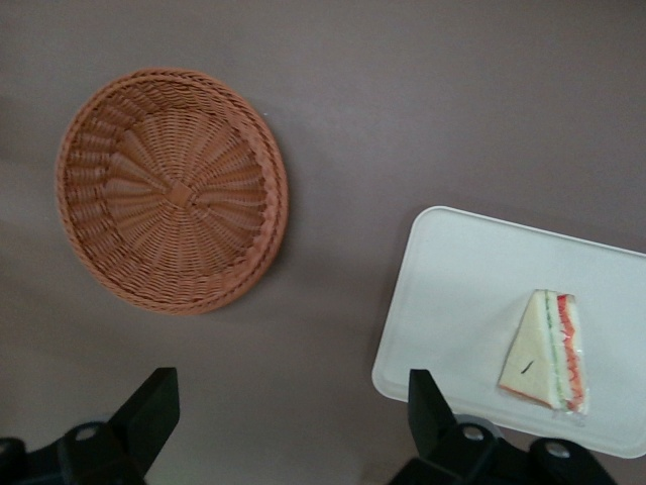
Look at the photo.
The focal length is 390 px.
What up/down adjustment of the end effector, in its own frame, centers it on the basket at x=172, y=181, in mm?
You'd move 80 millimeters up.

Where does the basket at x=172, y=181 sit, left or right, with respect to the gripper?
Looks like left.

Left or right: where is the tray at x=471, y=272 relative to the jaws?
My answer: right.

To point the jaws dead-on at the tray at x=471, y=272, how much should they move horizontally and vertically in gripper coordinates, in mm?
It's 200 millimeters right and 34 millimeters down in the gripper's frame.

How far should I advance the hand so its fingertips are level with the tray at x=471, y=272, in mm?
332 millimeters forward.

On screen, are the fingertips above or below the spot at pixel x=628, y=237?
In the picture, the fingertips are below the spot at pixel x=628, y=237.

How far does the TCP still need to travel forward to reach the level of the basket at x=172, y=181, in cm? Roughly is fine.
36 centimeters more.

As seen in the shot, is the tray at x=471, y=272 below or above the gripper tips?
The tray at x=471, y=272 appears above the gripper tips in the shot.

